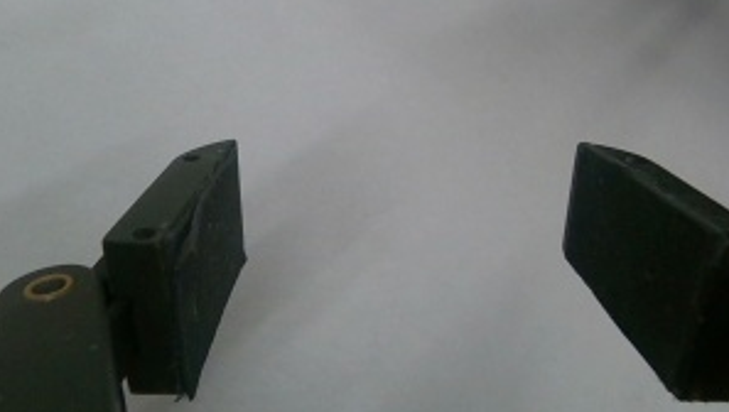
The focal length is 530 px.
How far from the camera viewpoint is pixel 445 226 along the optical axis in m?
0.168

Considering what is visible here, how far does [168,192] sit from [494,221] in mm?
122

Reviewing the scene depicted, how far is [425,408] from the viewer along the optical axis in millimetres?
143

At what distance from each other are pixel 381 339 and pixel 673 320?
0.263ft

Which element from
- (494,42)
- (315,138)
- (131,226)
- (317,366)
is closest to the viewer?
(131,226)

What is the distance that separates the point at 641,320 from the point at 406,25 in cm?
14.4

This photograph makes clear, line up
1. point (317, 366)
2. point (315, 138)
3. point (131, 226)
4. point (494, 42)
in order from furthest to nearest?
1. point (494, 42)
2. point (315, 138)
3. point (317, 366)
4. point (131, 226)

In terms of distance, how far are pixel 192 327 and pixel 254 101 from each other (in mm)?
97

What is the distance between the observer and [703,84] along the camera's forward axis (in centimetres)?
26.4

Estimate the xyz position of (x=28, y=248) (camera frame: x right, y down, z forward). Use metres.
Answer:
(-0.076, 0.010, 0.119)

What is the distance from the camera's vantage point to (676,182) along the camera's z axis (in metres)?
0.086

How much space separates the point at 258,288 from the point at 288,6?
3.91 inches

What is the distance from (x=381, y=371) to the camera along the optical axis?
14.2 cm

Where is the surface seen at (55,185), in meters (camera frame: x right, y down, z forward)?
(-0.075, -0.005, 0.127)

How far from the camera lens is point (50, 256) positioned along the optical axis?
0.121 metres

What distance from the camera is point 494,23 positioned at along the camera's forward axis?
21.9 cm

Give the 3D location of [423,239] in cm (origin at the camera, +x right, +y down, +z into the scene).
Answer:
(1.8, 1.0, 16.4)

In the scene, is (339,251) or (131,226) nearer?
(131,226)

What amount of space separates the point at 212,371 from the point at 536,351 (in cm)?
9.5

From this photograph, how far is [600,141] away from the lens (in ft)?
0.706

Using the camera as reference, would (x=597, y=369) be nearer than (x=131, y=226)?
No

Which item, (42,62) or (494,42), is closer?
(42,62)

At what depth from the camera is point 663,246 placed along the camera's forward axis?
8.1 cm
